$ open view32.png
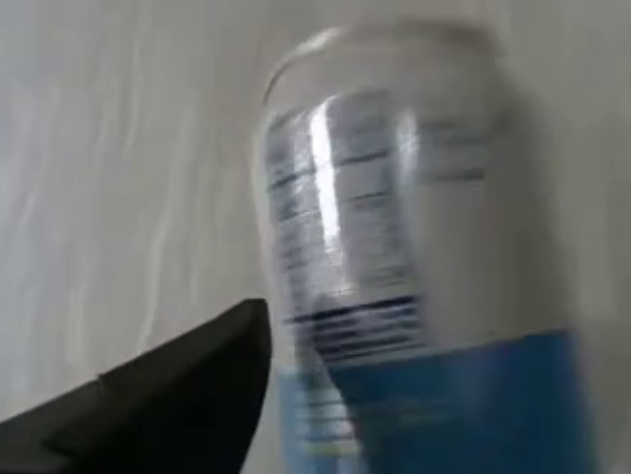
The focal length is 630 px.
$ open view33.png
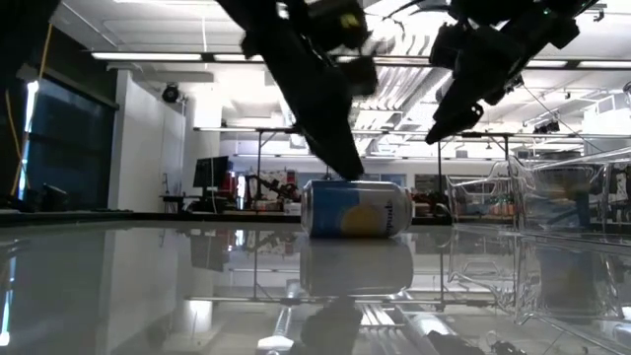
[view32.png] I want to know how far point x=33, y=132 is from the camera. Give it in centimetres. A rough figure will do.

Roughly 20 cm.

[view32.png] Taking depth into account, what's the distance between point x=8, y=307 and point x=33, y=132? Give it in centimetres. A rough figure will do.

Roughly 5 cm.

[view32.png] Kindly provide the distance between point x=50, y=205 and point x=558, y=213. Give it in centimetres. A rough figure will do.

Roughly 15 cm.

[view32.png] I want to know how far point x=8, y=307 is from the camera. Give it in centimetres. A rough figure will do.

Roughly 19 cm.

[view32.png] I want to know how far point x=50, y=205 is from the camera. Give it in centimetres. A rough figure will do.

Roughly 20 cm.

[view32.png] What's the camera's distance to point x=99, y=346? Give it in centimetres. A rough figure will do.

Roughly 19 cm.

